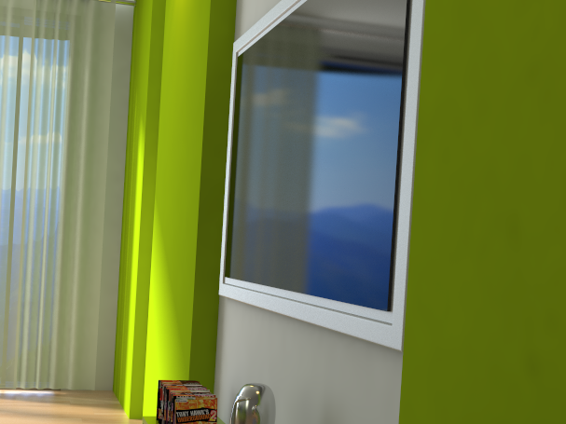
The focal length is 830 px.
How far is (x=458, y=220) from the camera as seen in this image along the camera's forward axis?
4.24ft

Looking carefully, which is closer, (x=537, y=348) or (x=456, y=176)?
(x=537, y=348)

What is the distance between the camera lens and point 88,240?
210 inches

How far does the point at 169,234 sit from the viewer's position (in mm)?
3744

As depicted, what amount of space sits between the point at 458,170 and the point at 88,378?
444 centimetres

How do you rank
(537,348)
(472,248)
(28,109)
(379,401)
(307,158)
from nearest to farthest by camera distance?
(537,348)
(472,248)
(379,401)
(307,158)
(28,109)

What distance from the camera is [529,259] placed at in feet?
3.64

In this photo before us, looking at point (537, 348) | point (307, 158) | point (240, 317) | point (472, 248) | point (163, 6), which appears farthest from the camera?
point (163, 6)

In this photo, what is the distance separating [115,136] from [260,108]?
3051 millimetres

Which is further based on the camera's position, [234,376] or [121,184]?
[121,184]

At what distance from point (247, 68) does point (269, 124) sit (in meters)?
0.39

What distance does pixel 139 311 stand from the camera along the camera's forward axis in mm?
4664

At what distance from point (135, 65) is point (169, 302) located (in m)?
2.19

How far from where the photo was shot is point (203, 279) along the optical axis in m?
3.16

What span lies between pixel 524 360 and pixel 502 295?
102mm

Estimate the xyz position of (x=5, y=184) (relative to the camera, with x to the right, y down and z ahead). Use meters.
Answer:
(-1.76, -0.17, 5.16)

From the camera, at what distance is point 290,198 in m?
2.32

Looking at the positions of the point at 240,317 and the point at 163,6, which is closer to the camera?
the point at 240,317

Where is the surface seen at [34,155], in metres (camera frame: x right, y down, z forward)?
(-1.59, -0.36, 5.25)

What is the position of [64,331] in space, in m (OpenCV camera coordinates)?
(-1.42, 0.78, 5.29)

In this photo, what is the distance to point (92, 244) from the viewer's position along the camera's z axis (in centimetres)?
535

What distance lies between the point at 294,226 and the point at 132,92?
336 cm

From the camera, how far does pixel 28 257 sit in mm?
5234
